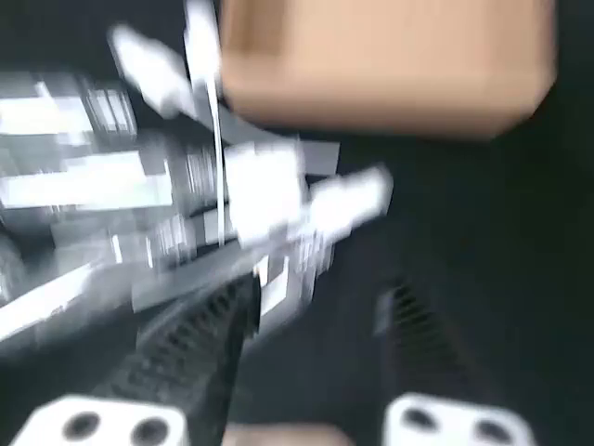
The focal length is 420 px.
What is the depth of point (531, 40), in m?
0.19
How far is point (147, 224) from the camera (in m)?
0.24
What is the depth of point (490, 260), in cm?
23.3
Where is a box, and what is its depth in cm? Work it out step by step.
Pixel: (381, 60)
Endpoints: (220, 69), (555, 69)
Apparent size = 555 - 220 = 335 px
Actual size ≈ 18.2 cm
Depth = focal length × actual size / apparent size = 420 × 18.2 / 335 = 22.8 cm
